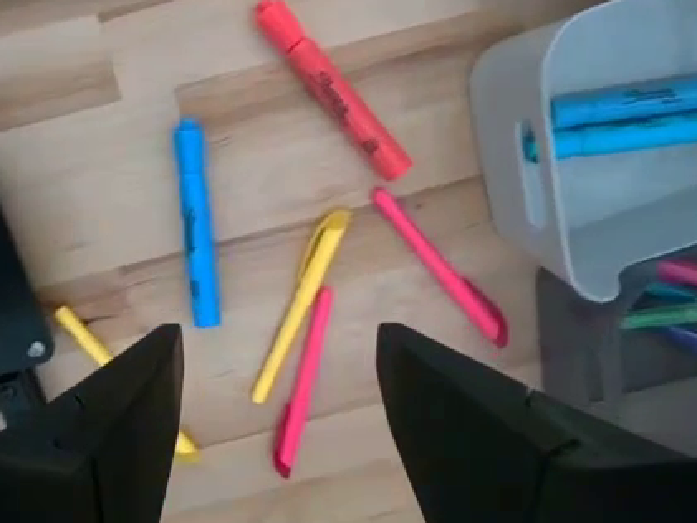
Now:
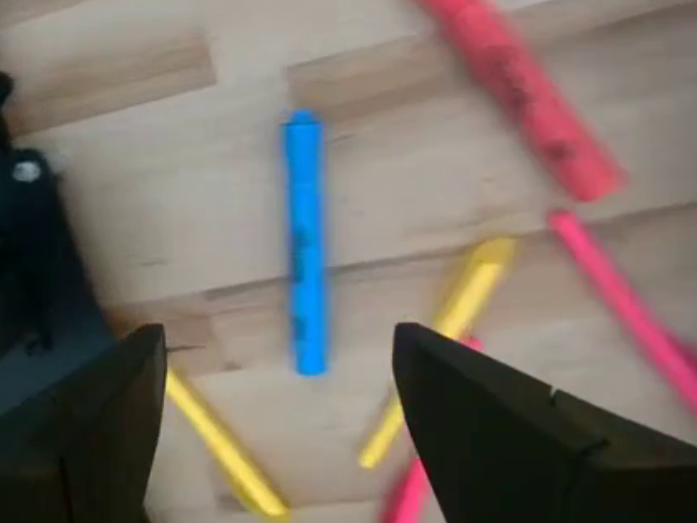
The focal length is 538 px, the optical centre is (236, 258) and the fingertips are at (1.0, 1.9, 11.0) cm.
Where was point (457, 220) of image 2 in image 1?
[308, 199]
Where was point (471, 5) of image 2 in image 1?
[301, 44]
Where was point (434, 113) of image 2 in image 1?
[285, 120]
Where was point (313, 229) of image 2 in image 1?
[202, 210]
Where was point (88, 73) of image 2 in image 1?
[12, 92]
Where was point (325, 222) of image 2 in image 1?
[211, 206]
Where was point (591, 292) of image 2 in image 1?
[405, 247]
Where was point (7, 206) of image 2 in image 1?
out of view
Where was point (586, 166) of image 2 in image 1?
[389, 156]
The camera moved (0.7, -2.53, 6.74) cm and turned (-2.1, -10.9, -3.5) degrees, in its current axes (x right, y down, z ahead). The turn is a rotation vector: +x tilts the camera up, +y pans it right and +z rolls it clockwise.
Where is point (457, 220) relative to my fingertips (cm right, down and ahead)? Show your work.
In image 1: (308, 199)
Lens distortion: small
Corrected for the turn = (308, 199) rotated by (2.1, 10.9, 3.5) degrees = (421, 184)
Disparity in x = 421 - 457 = -36 px
Pixels from centre = 421 - 236 = 185 px
Depth = (focal length × move right - pixels from centre × move ahead) / disparity = (538 × 0.7 - 185 × 6.74) / (-36) = (376.6 - 1246.9) / (-36) = -870.3 / (-36) = 24.2 cm
Right of the camera = (x - centre x) × depth / focal length = (457 - 236) × 24.2 / 538 = 9.9 cm
Down from the camera = (y - centre y) × depth / focal length = (220 - 258) × 24.2 / 538 = -1.7 cm
From the fingertips = (right, down, depth) - fingertips = (9.9, -1.7, 24.2) - (1.0, 1.9, 11.0) = (8.9, -3.6, 13.2) cm
Between the fingers? no
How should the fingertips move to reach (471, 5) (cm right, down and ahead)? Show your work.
In image 1: (301, 44)
Lens distortion: small
Corrected for the turn = (301, 44) rotated by (2.1, 10.9, 3.5) degrees = (425, 18)
Disparity in x = 425 - 471 = -46 px
Pixels from centre = 425 - 236 = 189 px
Depth = (focal length × move right - pixels from centre × move ahead) / disparity = (538 × 0.7 - 189 × 6.74) / (-46) = (376.6 - 1273.86) / (-46) = -897.26 / (-46) = 19.5 cm
Right of the camera = (x - centre x) × depth / focal length = (471 - 236) × 19.5 / 538 = 8.5 cm
Down from the camera = (y - centre y) × depth / focal length = (5 - 258) × 19.5 / 538 = -9.2 cm
From the fingertips = (right, down, depth) - fingertips = (8.5, -9.2, 19.5) - (1.0, 1.9, 11.0) = (7.5, -11.1, 8.5) cm
Between the fingers? no
